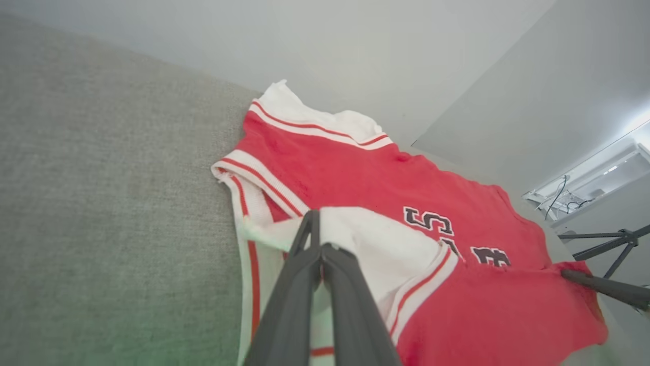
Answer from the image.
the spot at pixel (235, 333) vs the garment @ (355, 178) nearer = the spot at pixel (235, 333)
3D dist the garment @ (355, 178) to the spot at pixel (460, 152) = 30.7 inches
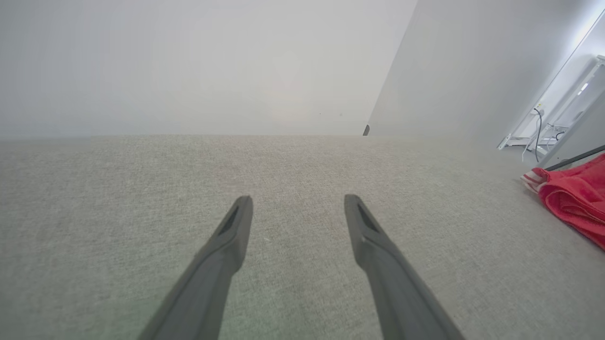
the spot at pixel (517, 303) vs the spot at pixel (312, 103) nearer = the spot at pixel (517, 303)
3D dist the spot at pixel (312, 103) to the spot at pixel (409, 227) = 16.8 inches
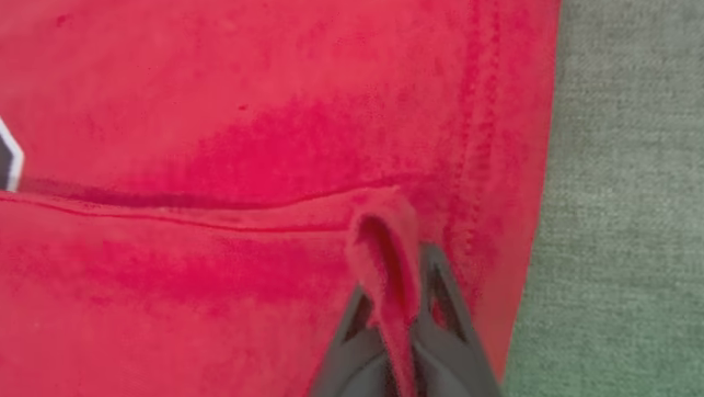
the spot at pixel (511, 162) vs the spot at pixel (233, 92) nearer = the spot at pixel (511, 162)
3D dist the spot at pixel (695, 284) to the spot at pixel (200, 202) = 4.2 inches
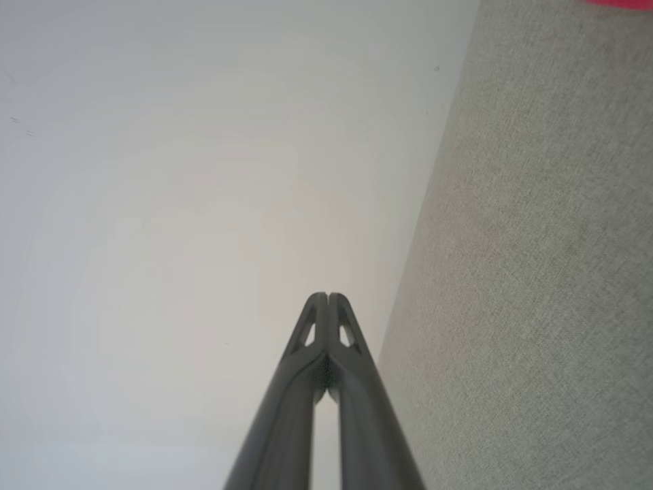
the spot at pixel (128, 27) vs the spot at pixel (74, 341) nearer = the spot at pixel (128, 27)
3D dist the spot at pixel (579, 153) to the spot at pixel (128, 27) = 20.3 inches
